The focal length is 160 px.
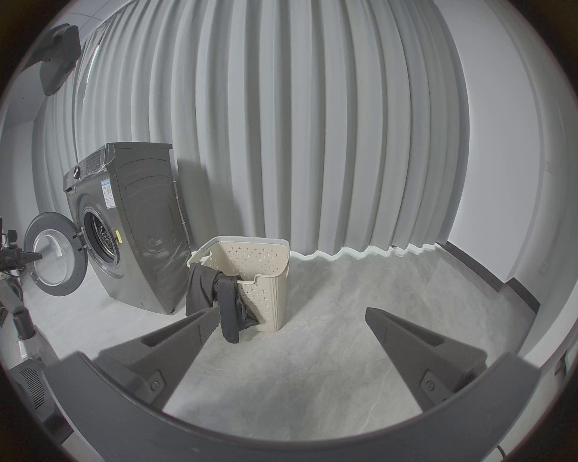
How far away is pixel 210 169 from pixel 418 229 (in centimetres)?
162.7

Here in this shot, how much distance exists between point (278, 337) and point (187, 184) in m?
1.038

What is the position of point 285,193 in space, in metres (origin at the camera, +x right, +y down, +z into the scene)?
(-0.021, -0.238, 0.980)

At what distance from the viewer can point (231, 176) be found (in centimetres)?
96.7

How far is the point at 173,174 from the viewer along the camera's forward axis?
716 millimetres

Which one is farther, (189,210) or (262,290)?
(189,210)

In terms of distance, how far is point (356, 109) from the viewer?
2.609ft

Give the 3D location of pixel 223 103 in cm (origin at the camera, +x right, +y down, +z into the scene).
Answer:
(-40.2, -77.4, 74.7)

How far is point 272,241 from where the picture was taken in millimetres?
699

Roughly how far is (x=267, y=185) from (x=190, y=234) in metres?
0.663

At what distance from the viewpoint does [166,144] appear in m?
0.620

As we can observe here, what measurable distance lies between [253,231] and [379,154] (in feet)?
3.197

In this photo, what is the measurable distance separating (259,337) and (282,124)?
3.600 feet

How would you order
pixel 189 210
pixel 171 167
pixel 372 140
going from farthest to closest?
pixel 189 210 → pixel 372 140 → pixel 171 167

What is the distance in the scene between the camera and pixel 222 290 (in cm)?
48.2

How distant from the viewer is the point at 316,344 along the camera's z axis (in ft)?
1.845

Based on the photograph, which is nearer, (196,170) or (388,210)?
(196,170)

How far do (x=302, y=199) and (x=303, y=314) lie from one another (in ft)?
2.202

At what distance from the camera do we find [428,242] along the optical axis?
111.0cm

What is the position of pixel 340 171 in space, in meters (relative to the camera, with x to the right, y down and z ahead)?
(0.322, -0.369, 0.911)

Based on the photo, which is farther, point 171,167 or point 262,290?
point 171,167

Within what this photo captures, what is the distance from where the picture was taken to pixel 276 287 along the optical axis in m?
0.497

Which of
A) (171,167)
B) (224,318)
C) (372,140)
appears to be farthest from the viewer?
(372,140)
